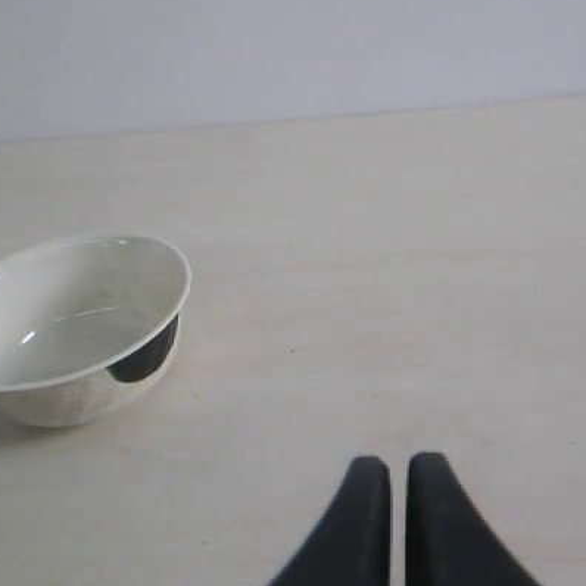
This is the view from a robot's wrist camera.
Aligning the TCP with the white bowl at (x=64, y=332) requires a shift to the left.
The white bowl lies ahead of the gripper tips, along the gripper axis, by two hundred eighty-three millimetres.
